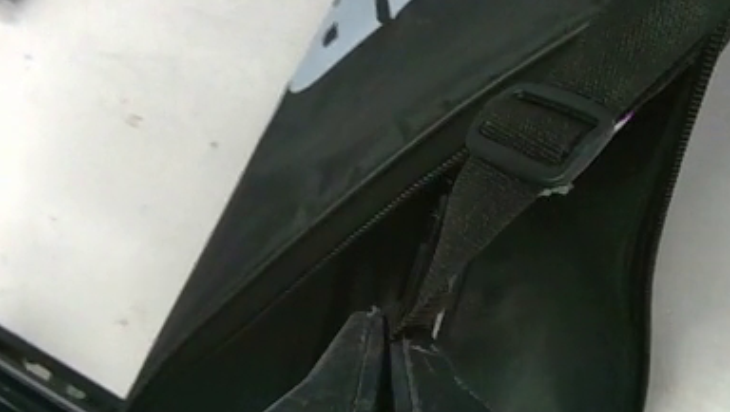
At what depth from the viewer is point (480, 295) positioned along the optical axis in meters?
0.347

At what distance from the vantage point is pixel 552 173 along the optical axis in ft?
0.469

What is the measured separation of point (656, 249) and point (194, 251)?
22.0 cm

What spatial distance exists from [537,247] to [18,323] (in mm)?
295

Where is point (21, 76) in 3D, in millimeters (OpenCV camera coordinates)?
(-191, -72, 471)

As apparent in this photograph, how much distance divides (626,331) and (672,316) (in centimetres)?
1.9

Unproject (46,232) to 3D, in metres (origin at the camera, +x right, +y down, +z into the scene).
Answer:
(-0.173, 0.015, 0.457)

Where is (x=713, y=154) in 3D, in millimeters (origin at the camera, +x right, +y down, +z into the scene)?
(136, -20, 316)

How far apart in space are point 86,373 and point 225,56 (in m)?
0.183

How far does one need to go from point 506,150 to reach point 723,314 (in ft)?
0.678

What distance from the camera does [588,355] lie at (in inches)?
12.87

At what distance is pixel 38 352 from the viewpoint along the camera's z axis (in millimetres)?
456

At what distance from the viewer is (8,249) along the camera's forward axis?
0.469 meters

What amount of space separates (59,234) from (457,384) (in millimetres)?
390

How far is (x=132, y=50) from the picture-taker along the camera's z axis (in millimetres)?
439

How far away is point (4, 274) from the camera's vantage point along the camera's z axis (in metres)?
0.469

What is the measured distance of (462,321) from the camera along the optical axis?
34.9 centimetres

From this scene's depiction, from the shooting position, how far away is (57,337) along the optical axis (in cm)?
45.0
